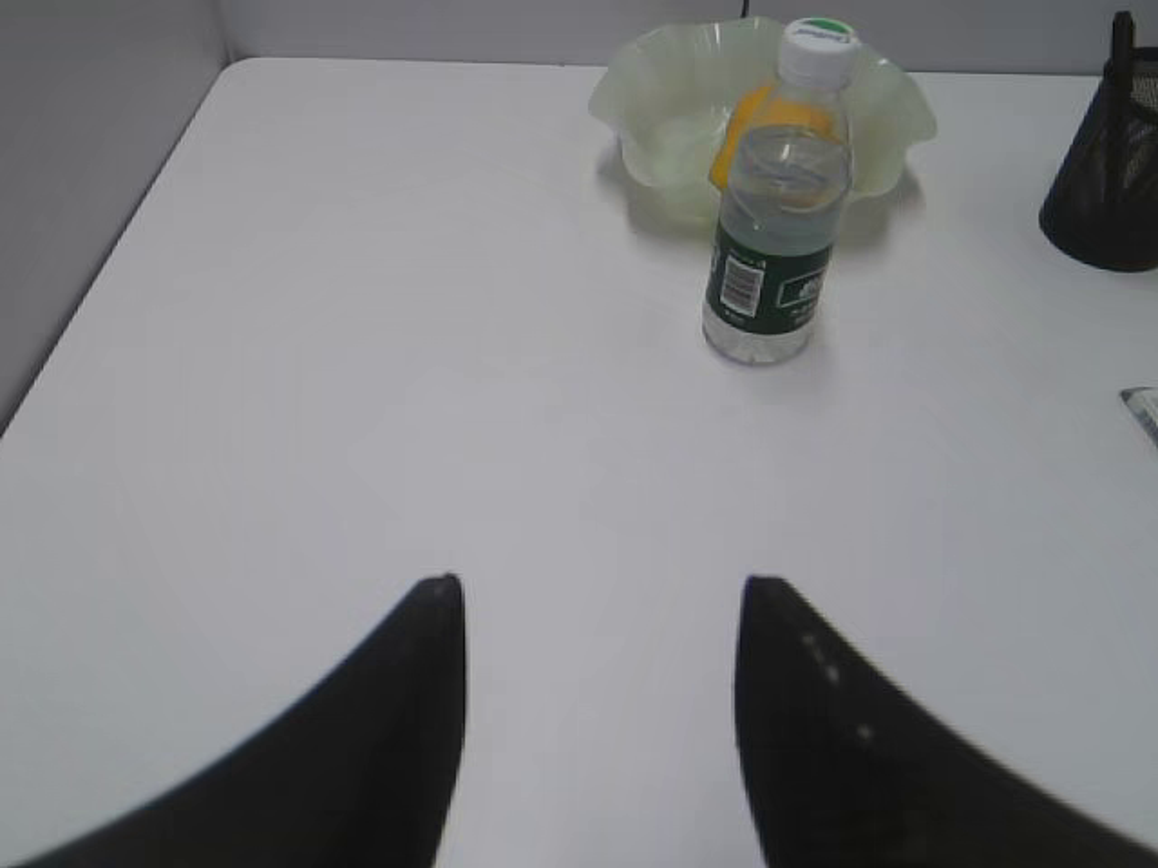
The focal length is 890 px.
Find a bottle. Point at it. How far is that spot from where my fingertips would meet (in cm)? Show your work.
Where the fingertips would meet: at (599, 665), depth ≈ 12.0 cm
Bottle: at (789, 172), depth ≈ 39.8 cm
Ahead = object depth - fingertip depth = 39.8 - 12.0 = 27.8 cm
Right of the fingertips ≈ 9.1 cm
Down from the fingertips ≈ -13.8 cm
Distance = √(ahead² + right² + down²) = √(27.8² + 9.1² + (-13.8)²) = 32.3 cm
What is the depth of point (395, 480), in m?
0.426
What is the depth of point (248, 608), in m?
0.380
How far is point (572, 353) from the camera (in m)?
0.484
